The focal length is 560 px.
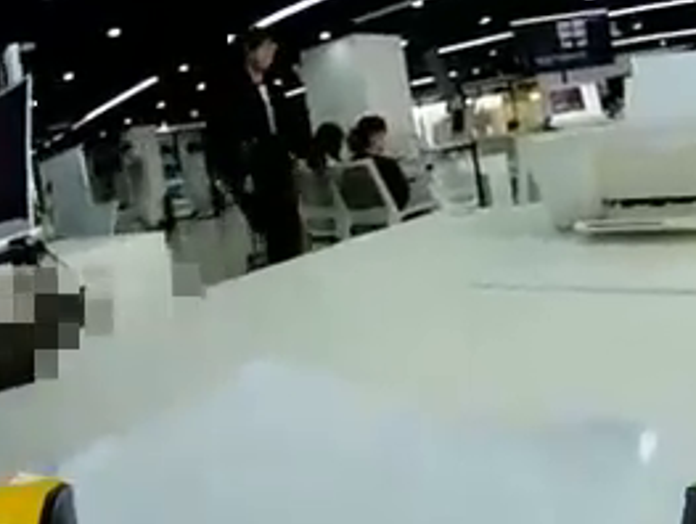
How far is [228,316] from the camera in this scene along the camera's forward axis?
26.58 inches

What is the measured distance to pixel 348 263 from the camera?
88.2 cm

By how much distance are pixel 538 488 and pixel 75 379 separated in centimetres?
46.0

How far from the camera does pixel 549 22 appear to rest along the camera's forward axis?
2.92 metres

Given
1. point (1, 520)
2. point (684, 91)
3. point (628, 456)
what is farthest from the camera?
point (684, 91)

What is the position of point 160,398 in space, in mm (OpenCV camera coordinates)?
(-155, 113, 432)

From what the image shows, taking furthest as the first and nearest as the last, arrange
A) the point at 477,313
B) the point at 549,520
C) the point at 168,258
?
the point at 168,258 > the point at 477,313 > the point at 549,520

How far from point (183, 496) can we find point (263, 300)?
0.46 m

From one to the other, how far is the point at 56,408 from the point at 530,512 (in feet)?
1.31

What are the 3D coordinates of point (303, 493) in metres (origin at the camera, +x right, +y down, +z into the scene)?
(-0.024, 0.117, 0.264)

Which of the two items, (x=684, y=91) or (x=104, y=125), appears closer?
(x=684, y=91)

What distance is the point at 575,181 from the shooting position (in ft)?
2.57

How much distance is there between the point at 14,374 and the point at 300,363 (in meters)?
0.31

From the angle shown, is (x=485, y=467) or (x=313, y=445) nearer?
(x=485, y=467)

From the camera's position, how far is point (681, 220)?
640 millimetres

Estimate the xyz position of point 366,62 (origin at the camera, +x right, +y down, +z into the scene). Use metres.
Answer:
(0.211, -2.439, 6.496)

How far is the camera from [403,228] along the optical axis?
1.17 m

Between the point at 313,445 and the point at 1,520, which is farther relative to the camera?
the point at 313,445

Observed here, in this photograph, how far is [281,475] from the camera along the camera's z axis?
0.28 metres

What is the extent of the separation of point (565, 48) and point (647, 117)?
7.878ft

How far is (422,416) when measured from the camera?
33.1 cm

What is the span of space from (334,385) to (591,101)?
3.24m

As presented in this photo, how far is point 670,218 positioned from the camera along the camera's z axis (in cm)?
65.9
